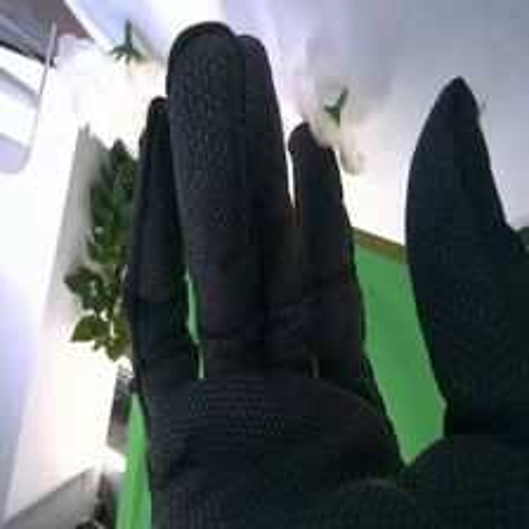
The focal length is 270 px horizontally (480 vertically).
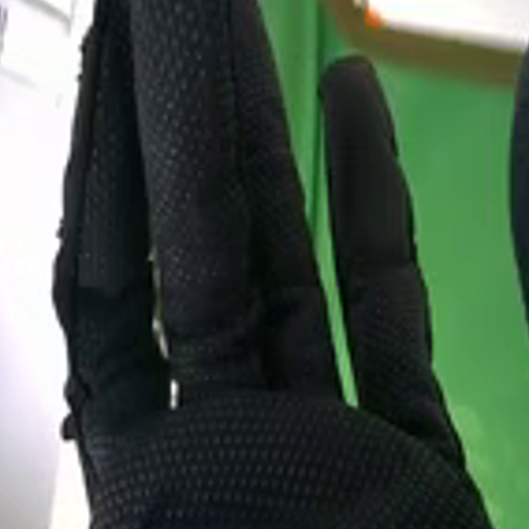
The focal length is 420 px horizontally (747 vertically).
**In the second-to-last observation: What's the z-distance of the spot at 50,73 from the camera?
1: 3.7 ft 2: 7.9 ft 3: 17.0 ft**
2

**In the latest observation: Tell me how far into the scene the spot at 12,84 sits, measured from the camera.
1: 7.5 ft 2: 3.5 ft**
1

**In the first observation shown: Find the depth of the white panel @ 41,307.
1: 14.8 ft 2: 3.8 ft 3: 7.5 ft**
3

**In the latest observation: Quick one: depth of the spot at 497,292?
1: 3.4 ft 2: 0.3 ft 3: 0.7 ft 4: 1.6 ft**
1

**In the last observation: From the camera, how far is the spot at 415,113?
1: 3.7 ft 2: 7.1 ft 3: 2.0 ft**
1

